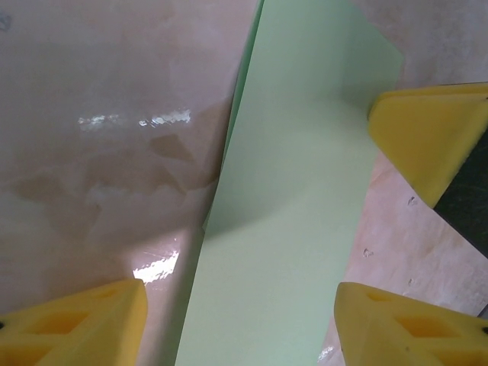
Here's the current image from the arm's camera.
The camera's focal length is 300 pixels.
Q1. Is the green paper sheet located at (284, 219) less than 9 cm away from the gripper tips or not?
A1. Yes.

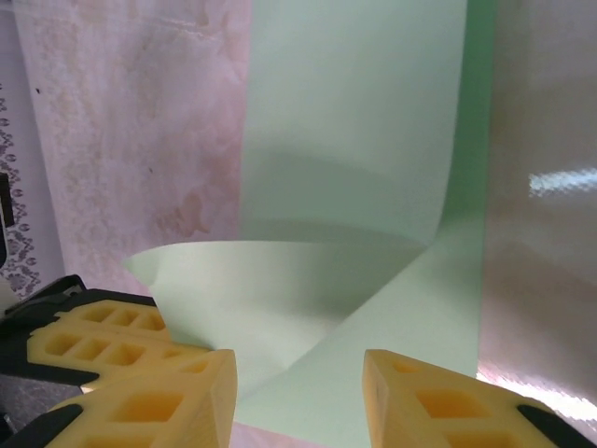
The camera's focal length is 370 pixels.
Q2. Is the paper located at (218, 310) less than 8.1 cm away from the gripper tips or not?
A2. Yes.

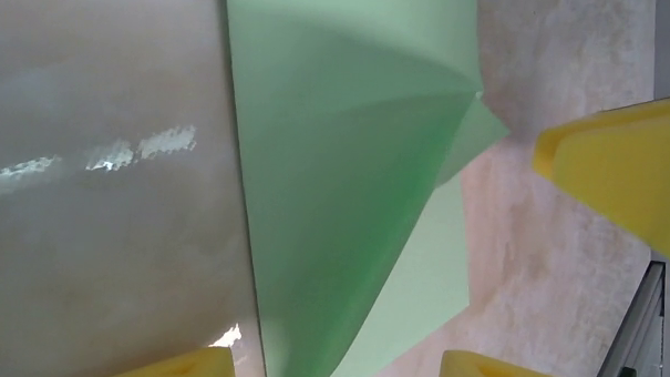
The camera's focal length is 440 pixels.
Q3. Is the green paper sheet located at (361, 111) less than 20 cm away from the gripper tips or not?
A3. Yes.

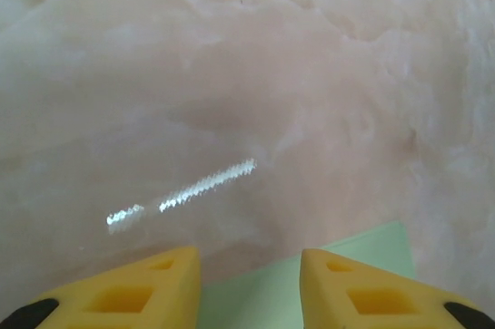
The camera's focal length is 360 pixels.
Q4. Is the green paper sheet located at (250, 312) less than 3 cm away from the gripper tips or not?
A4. Yes.

